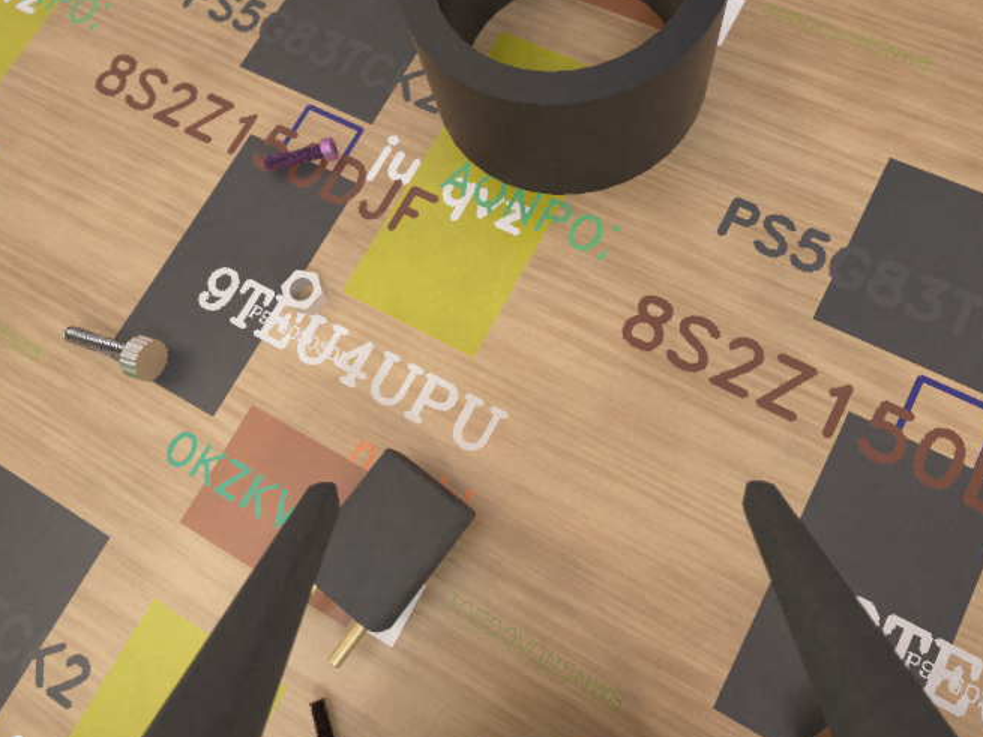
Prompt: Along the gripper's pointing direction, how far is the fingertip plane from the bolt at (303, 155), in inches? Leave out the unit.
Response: 5.7

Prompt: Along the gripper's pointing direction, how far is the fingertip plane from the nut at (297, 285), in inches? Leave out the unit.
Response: 4.5

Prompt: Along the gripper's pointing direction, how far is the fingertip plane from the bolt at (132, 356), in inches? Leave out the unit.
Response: 3.6

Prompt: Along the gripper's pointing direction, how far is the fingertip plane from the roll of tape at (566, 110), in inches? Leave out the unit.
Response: 3.8

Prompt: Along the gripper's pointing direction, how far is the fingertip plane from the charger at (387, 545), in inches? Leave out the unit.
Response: 1.5

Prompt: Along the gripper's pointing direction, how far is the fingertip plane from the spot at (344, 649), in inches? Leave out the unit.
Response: 1.0

